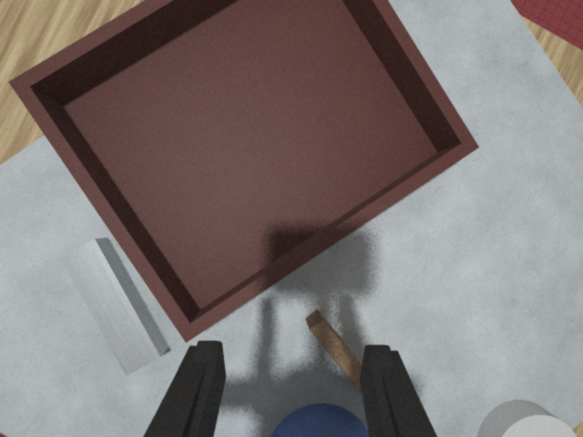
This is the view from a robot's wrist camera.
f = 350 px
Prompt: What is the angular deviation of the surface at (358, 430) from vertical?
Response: 2 deg

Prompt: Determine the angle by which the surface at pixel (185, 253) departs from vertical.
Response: 90 deg

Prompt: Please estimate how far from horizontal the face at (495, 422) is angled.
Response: 90 deg

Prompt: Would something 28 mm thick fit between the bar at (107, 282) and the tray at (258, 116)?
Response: no

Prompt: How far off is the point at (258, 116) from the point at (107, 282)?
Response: 137 mm

